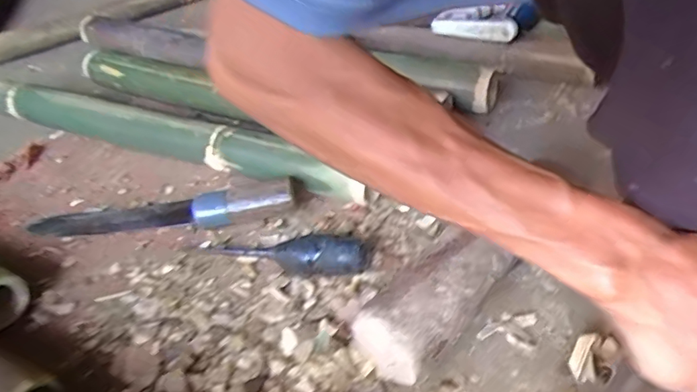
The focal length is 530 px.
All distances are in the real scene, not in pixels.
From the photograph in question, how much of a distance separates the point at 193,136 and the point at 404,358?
1.323ft

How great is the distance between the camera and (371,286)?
484mm

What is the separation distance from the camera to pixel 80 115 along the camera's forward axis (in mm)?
753

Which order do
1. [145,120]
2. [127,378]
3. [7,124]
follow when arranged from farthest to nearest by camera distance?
[7,124] → [145,120] → [127,378]

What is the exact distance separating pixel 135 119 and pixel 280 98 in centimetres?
49.7

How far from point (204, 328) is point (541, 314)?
29.4cm

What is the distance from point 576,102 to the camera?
2.205ft

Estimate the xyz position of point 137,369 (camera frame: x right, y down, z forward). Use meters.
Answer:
(-0.176, 0.145, 0.442)

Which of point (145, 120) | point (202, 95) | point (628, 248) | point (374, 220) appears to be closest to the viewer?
point (628, 248)

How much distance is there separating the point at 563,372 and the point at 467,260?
113mm

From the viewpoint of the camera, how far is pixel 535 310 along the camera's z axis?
1.484 feet

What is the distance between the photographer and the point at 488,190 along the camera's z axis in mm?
257

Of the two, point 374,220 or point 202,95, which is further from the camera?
point 202,95

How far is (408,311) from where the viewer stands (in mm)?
384

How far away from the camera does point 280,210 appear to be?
544mm

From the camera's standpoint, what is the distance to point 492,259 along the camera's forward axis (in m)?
0.42

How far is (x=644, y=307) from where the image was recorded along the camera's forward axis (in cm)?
24.9

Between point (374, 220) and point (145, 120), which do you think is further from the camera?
point (145, 120)

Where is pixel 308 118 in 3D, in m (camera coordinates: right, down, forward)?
(-0.020, -0.038, 0.260)

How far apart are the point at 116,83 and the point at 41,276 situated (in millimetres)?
399

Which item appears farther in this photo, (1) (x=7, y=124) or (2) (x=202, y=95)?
(1) (x=7, y=124)

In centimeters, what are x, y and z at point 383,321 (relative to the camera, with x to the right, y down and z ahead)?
(2.5, 9.1, 38.0)

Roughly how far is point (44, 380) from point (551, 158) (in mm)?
559
